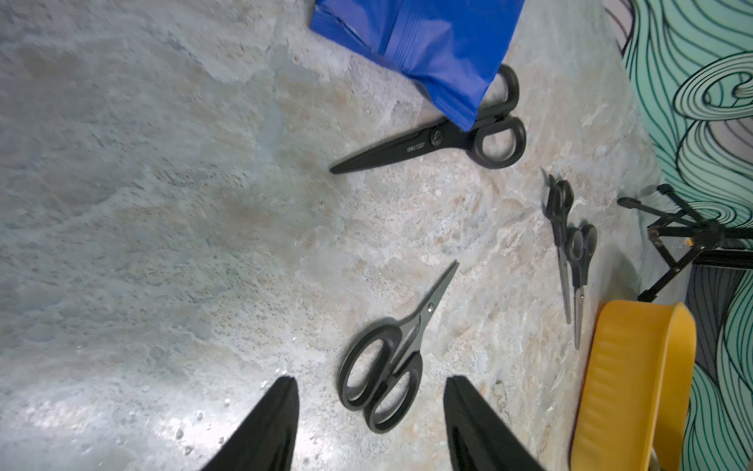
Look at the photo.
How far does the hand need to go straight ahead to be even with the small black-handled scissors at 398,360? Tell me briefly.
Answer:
2.2 in ahead.
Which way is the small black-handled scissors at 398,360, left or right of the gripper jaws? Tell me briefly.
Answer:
Right, no doubt.
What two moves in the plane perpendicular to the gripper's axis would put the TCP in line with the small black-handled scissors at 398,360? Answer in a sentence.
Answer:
Move 0.7 in to the right and 2.1 in down.
